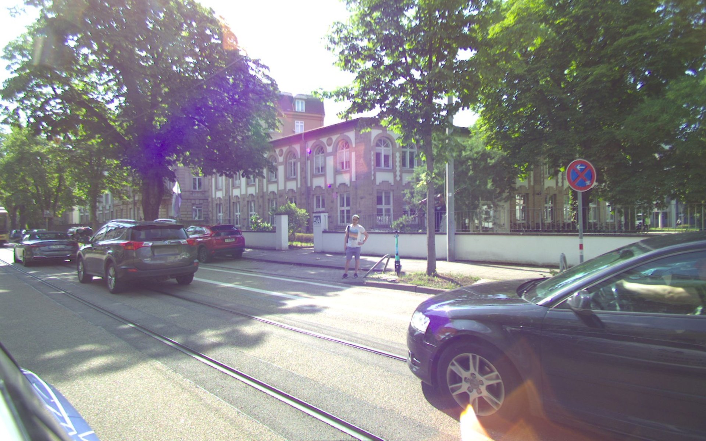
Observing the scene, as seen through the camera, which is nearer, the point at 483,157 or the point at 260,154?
the point at 483,157

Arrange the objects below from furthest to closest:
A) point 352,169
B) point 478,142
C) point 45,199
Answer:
1. point 45,199
2. point 352,169
3. point 478,142

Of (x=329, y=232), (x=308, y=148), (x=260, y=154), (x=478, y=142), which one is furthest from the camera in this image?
(x=308, y=148)

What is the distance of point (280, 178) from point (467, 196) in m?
16.3

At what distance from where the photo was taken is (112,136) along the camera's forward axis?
20.6 metres

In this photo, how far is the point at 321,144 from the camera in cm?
2638

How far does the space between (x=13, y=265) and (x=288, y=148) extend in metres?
17.8

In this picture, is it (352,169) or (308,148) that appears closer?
(352,169)

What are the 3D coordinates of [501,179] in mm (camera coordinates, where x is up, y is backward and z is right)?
(1902, -18202, 7655)

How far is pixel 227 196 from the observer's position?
34715 mm

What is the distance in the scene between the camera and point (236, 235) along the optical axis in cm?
1597

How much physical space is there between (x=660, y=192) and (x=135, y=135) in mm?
26059

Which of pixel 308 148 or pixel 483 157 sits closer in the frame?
pixel 483 157

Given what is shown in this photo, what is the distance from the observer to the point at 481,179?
18.0 m

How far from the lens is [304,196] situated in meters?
27.4

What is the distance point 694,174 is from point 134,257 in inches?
893

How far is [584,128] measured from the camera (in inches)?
821

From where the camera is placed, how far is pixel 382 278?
9967 millimetres

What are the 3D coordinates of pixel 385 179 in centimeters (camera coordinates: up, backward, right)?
(255, -2435, 249)

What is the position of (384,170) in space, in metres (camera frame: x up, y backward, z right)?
(3.13, -24.29, 2.48)

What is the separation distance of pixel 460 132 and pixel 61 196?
4612 cm

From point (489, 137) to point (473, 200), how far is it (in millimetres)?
3690

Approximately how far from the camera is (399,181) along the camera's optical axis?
24.6 m
